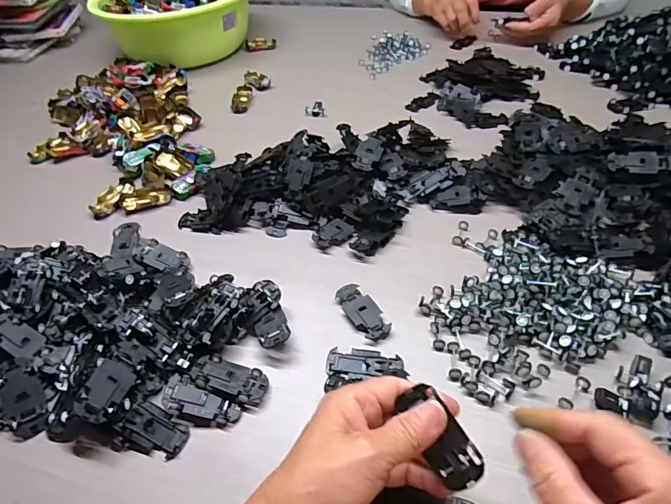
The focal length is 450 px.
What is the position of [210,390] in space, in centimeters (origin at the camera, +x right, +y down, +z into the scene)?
(-10.5, 11.6, 36.9)

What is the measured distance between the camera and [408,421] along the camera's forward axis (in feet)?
0.881

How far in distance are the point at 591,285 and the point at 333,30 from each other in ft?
2.430

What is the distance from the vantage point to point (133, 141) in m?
0.642

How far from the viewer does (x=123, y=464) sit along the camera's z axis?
343mm

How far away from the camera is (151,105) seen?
0.676 meters

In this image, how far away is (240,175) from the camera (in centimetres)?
54.1

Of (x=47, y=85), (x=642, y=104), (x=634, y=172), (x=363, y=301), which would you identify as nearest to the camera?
(x=363, y=301)

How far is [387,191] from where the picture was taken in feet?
1.844

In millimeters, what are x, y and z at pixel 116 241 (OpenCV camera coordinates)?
(-254, -13, 507)

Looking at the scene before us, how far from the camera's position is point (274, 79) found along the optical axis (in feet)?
2.649

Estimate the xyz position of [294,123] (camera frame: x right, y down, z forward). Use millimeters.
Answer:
(-67, -206, 715)

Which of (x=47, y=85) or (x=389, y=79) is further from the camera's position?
(x=47, y=85)

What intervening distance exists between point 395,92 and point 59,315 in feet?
1.927

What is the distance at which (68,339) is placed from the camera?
0.399m

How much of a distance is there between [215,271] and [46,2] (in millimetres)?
870

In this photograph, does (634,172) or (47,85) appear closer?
(634,172)

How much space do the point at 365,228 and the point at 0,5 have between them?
37.25 inches

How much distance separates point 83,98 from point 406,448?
2.538 feet

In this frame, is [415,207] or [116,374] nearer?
[116,374]

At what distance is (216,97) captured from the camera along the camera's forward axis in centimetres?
76.8

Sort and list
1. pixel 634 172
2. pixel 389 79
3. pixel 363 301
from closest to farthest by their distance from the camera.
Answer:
1. pixel 363 301
2. pixel 634 172
3. pixel 389 79

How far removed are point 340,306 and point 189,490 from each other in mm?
200
